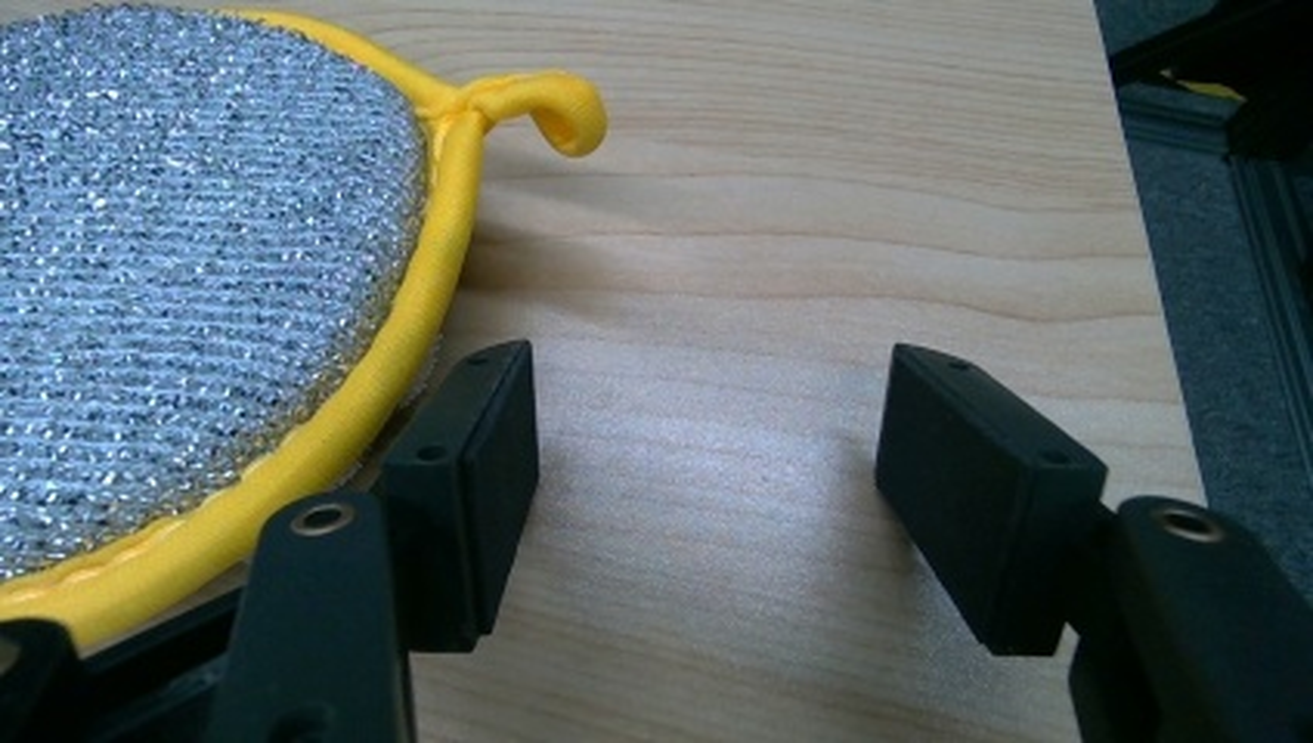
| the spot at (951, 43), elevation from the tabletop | 0.0 cm |
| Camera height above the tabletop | 10.6 cm |
